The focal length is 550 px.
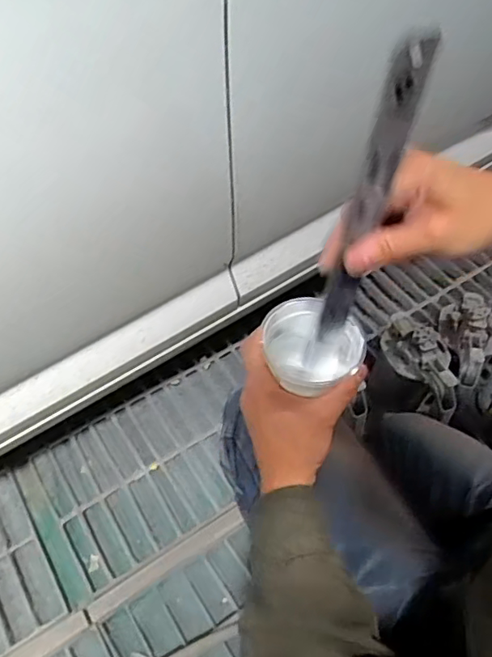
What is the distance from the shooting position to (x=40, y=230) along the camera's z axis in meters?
0.810

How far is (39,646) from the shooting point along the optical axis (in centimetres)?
79.6

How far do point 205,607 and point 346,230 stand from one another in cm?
71.5

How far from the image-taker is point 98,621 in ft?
2.677

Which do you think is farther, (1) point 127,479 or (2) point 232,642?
(1) point 127,479

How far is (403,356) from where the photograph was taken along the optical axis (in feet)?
2.968

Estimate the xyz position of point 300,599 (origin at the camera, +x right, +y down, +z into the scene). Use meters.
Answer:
(0.038, 0.190, 0.383)

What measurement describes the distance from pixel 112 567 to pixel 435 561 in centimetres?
55.3

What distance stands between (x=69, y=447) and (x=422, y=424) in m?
0.618

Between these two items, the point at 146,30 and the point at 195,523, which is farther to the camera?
the point at 195,523

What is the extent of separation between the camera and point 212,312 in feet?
2.502

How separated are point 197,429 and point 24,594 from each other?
15.00 inches

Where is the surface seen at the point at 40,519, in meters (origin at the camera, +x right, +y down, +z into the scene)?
(-0.345, 0.320, 0.911)

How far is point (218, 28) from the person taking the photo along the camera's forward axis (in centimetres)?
50.5

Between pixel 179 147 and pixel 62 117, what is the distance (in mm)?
146

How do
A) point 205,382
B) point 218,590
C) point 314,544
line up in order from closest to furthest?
point 314,544 → point 218,590 → point 205,382

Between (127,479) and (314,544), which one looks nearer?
(314,544)

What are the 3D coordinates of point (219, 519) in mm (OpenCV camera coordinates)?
(-44, 317, 904)

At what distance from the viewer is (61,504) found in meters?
0.921

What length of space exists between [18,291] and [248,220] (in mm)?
380

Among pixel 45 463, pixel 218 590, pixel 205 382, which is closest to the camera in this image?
pixel 218 590

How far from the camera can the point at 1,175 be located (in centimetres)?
74.1

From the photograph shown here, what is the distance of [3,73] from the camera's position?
62.7cm
